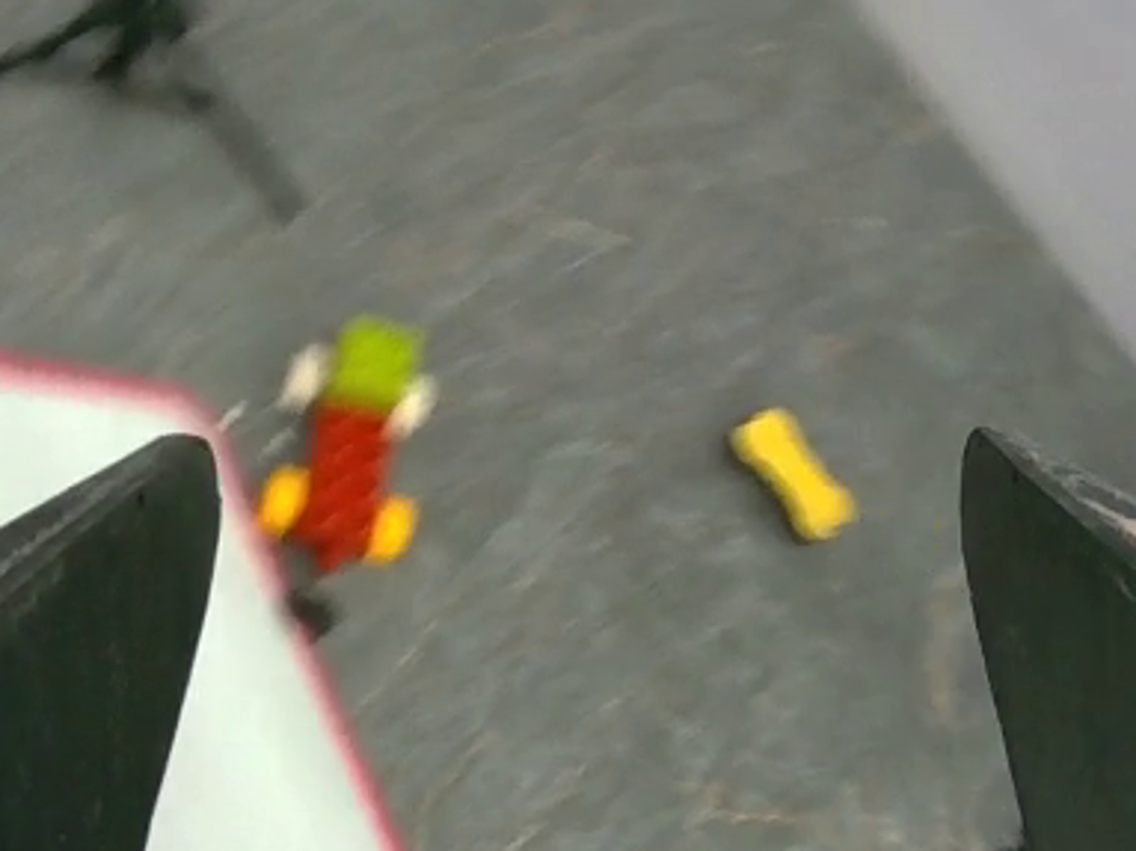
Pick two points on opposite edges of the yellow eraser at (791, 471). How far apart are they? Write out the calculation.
Real span ~ 7.2 cm
Endpoints: (752, 419), (836, 530)
Apparent span = sqrt((836 - 752)**2 + (530 - 419)**2) = 139 px
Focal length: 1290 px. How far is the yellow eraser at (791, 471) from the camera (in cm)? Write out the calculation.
Distance from the camera = focal length * real span / apparent span = 1290 * 7.2 / 139 = 66.8 cm
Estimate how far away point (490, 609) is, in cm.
57.5
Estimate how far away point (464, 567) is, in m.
0.579
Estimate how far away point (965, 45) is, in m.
0.971
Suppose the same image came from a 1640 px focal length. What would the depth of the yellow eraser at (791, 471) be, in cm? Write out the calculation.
Distance from the camera = focal length * real span / apparent span = 1640 * 7.2 / 139 = 84.9 cm
